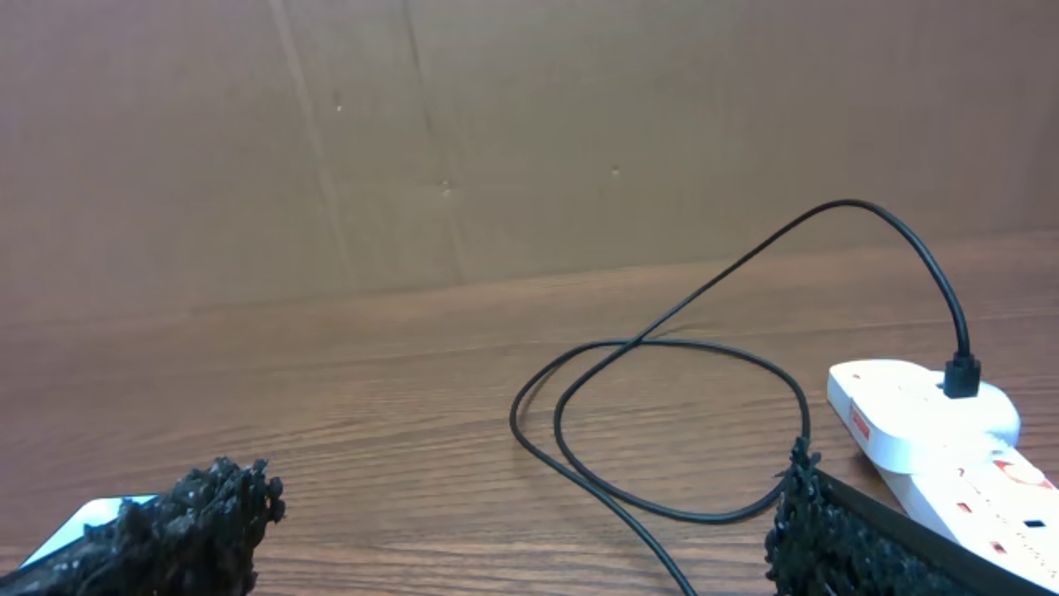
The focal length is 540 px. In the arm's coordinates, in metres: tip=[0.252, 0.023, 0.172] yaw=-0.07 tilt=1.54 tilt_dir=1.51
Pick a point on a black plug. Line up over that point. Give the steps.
Black plug: at (962, 366)
Where the gripper would land: below the picture
Offset right in the picture ≈ 0.203 m
Offset up in the picture ≈ 0.155 m
Picture right, in the arm's axes = (cos(yaw), sin(yaw)) = (cos(-0.07), sin(-0.07)) = (0.998, -0.070)
Picture up, in the arm's axes = (-sin(yaw), cos(yaw)) = (0.070, 0.998)
Move = offset right × picture right + offset up × picture up = 0.203 × (0.998, -0.070) + 0.155 × (0.070, 0.998) = (0.213, 0.140) m
Goal = tip + move = (0.252, 0.023) + (0.213, 0.140) = (0.465, 0.163) m
Length of the move = √(0.213² + 0.140²) = 0.255 m
Lined up already (within 0.02 m)? 0.255 ≥ 0.02, so no
